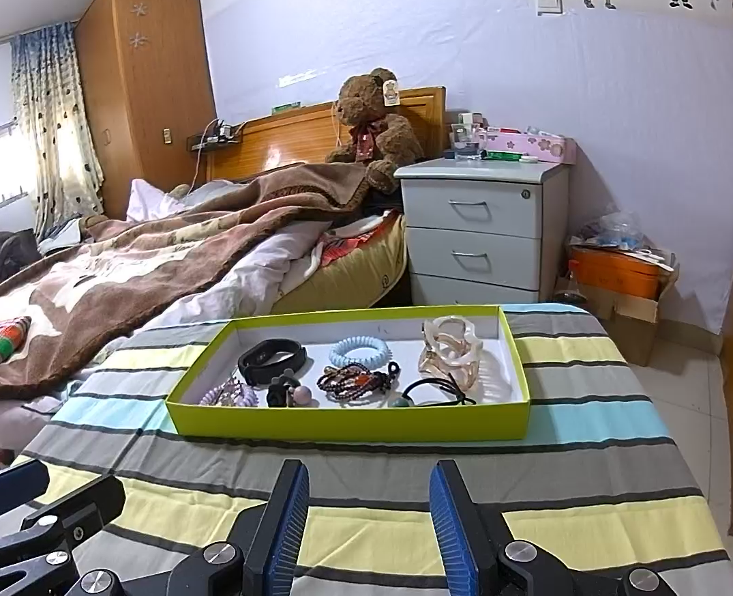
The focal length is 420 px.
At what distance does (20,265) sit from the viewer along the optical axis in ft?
6.004

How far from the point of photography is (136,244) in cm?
144.8

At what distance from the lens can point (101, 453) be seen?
0.300 m

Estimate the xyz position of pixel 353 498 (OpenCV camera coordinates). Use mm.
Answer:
(-8, 124, 241)

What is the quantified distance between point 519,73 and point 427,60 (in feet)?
1.189

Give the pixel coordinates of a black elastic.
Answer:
[434, 391]

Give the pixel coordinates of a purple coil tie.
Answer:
(231,396)

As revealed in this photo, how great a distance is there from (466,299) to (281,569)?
113.8 cm

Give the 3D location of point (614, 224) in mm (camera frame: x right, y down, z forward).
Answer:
(794, -266, 1179)

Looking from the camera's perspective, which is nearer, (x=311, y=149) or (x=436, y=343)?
(x=436, y=343)

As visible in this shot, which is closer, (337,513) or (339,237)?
(337,513)

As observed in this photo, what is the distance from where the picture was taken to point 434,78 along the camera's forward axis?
57.02 inches

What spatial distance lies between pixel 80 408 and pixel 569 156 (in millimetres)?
1368

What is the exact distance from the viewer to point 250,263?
859 millimetres

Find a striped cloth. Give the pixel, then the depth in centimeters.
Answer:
(574, 490), 21.9 centimeters

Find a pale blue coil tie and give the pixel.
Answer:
[363,351]

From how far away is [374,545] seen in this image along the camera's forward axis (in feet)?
0.678

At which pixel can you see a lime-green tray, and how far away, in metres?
[349,423], 0.280 metres

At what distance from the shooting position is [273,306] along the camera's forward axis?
0.908m

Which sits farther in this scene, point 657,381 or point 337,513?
point 657,381

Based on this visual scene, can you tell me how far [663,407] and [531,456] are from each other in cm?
101.1

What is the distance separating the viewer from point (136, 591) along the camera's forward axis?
60 millimetres

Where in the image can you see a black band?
(272, 357)
